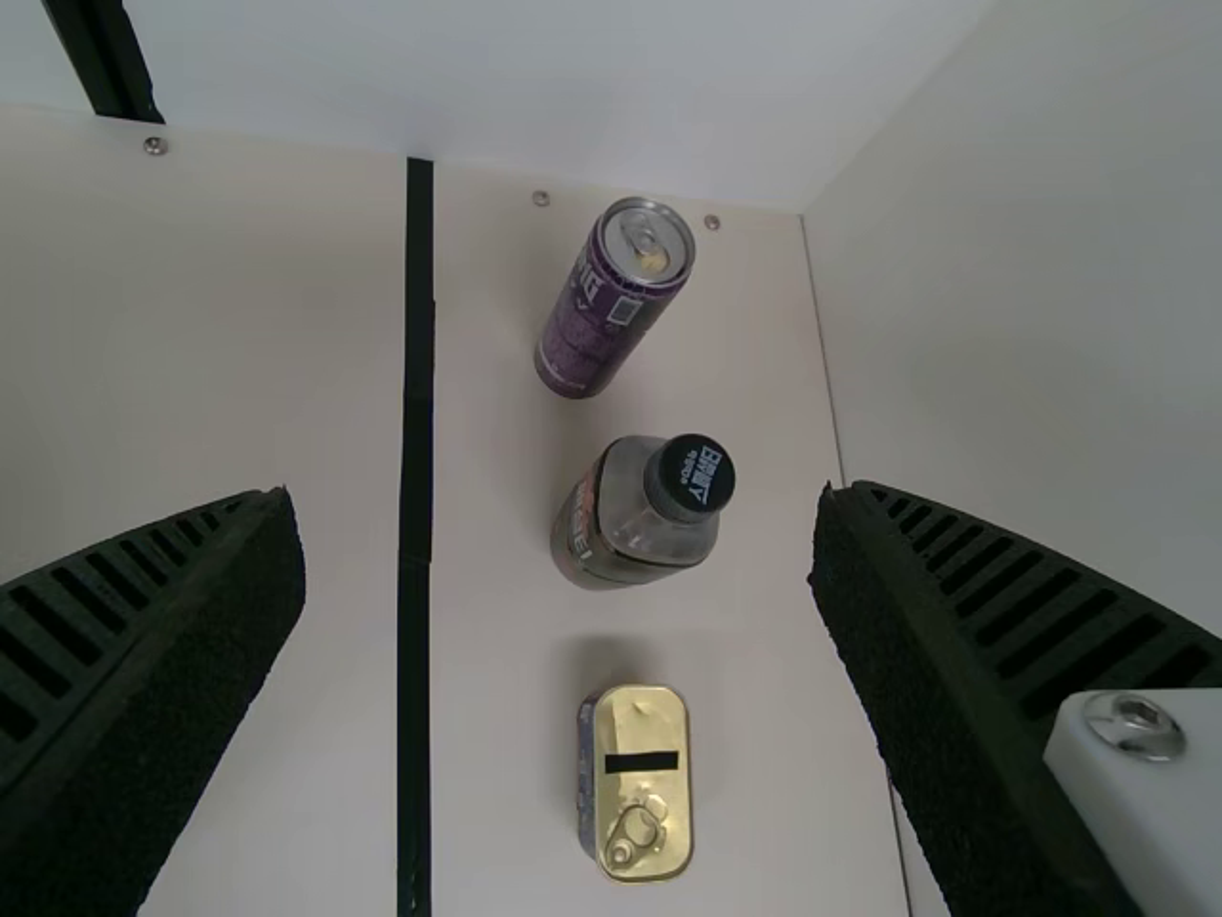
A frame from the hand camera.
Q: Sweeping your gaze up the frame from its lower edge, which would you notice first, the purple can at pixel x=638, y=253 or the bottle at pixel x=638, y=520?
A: the bottle
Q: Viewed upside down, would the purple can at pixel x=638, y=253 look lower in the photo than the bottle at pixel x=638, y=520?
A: yes
